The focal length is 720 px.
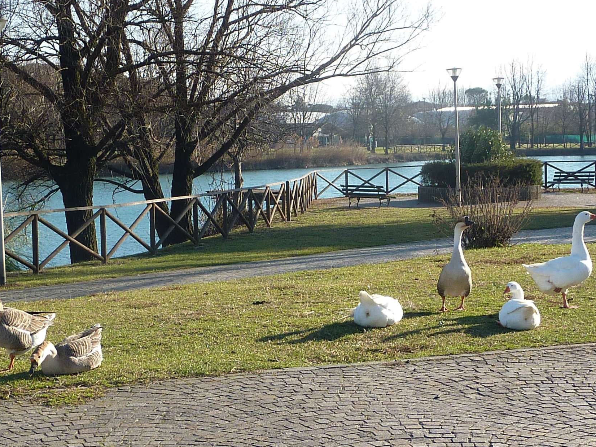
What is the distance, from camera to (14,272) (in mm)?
13761

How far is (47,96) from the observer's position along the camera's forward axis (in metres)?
15.5

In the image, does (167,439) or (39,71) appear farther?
(39,71)

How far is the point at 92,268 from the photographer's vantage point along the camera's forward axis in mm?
13851

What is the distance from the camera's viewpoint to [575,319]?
7.23m

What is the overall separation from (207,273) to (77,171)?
6199mm

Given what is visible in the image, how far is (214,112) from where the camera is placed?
18031 mm

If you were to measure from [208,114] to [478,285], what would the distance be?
10.6 metres

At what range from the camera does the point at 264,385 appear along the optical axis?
5.57 m

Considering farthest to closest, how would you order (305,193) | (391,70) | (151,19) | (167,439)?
(305,193) > (391,70) > (151,19) > (167,439)

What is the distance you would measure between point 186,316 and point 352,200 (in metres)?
22.0

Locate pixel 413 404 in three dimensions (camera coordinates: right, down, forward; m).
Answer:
(0.81, 1.27, 5.06)

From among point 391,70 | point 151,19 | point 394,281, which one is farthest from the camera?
point 391,70

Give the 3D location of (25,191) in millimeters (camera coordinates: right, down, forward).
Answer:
(-7660, -914, 19993)

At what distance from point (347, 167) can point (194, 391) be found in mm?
44180

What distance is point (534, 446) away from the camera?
4.30 metres

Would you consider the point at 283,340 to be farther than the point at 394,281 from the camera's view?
No

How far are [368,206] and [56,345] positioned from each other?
2118cm

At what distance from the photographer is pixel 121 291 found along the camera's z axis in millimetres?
10822

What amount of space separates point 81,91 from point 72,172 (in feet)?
8.15

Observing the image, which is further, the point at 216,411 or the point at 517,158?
the point at 517,158

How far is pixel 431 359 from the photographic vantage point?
608 centimetres

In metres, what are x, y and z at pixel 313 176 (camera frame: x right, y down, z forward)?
(0.67, -2.01, 30.81)
